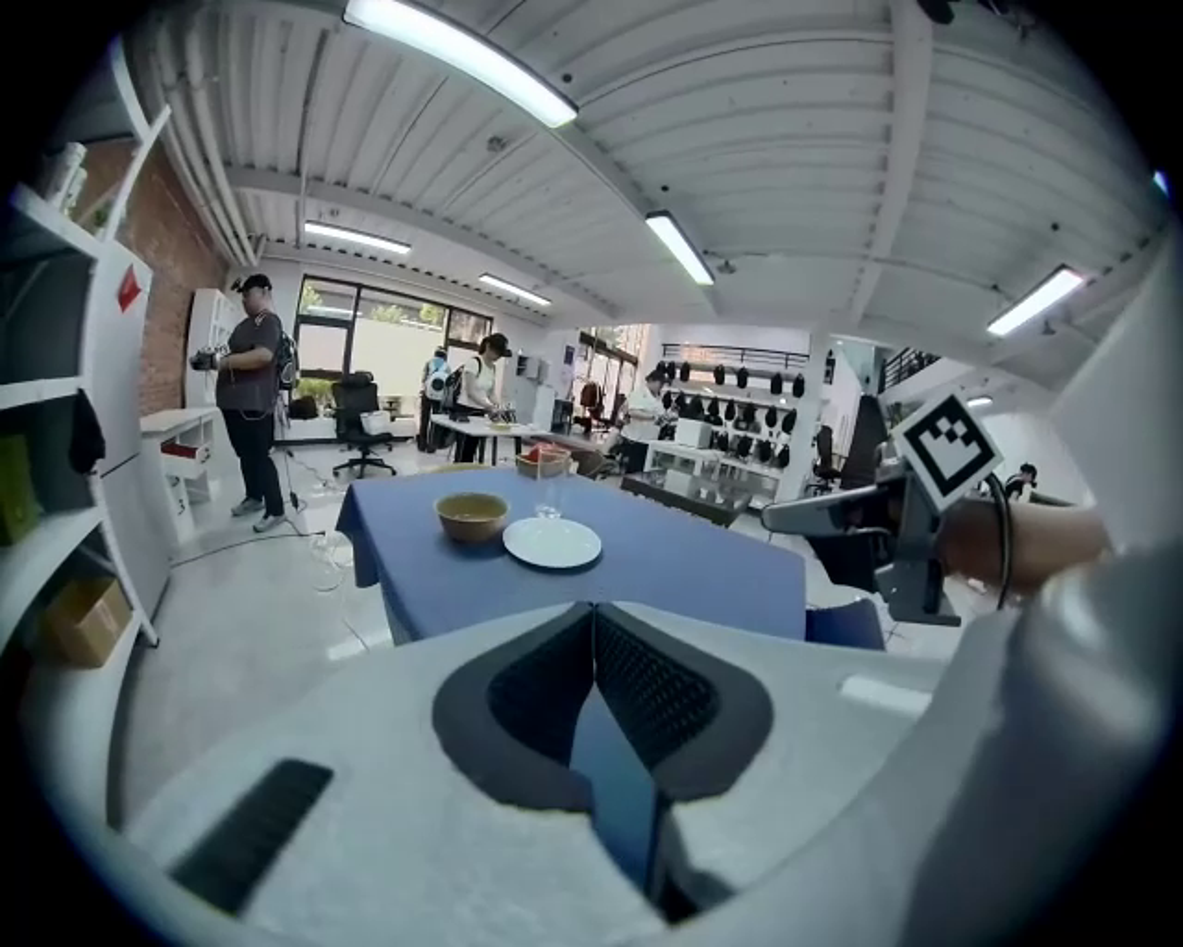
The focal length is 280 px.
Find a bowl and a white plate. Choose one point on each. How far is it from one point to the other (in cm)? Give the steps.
Bowl: at (470, 528), depth ≈ 37.2 cm
White plate: at (551, 544), depth ≈ 41.6 cm
Offset in the image plane ≈ 11.5 cm
Depth offset = 41.6 − 37.2 = 4.4 cm
Distance = √(offset in the image plane² + depth offset²) = √(11.5² + 4.4²) = 12.3 cm
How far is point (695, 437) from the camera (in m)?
2.62
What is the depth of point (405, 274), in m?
3.46
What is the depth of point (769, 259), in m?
2.14
